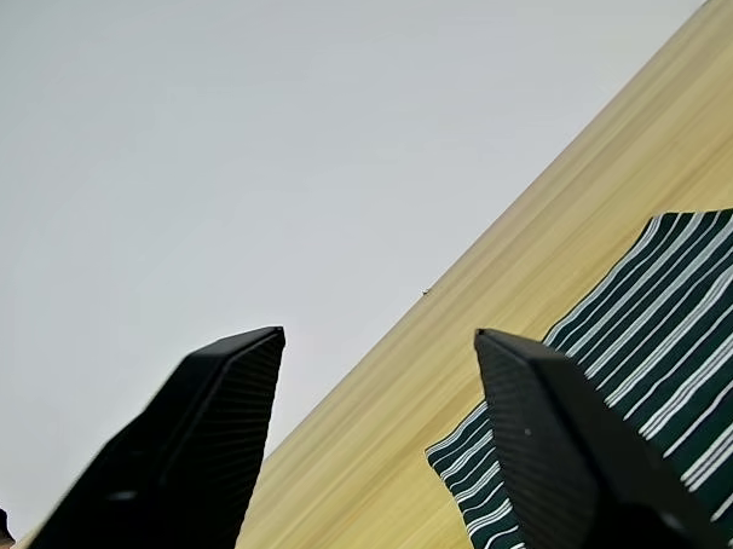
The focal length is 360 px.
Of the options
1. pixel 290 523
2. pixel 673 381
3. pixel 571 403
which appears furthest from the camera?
pixel 290 523

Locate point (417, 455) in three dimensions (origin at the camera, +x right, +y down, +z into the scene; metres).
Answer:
(0.052, 0.182, 0.356)

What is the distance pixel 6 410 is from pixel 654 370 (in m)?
1.099

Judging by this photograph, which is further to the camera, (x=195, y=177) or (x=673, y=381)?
(x=195, y=177)

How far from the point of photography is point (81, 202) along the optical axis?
0.696 meters

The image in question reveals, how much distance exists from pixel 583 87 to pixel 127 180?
2.701 feet

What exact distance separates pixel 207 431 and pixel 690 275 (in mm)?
338

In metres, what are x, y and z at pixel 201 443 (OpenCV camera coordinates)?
(-0.028, 0.028, 0.060)

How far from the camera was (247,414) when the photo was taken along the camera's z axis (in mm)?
77

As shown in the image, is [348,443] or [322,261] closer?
[348,443]

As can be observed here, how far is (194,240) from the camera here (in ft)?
2.298

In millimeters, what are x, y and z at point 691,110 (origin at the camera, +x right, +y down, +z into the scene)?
(381, -192, 437)

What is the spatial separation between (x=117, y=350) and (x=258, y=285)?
31.3cm

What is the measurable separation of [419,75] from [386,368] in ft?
1.648

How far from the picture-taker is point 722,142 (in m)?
0.348

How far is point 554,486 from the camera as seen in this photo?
0.059 m

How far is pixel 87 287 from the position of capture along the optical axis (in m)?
0.713

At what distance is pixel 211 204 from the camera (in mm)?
693

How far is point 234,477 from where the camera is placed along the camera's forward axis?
0.070 m

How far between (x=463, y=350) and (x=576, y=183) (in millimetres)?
317

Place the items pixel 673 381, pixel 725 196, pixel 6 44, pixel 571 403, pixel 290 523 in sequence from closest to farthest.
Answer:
1. pixel 571 403
2. pixel 673 381
3. pixel 725 196
4. pixel 290 523
5. pixel 6 44

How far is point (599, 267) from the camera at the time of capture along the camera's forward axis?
36.0 centimetres

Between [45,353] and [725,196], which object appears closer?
[725,196]
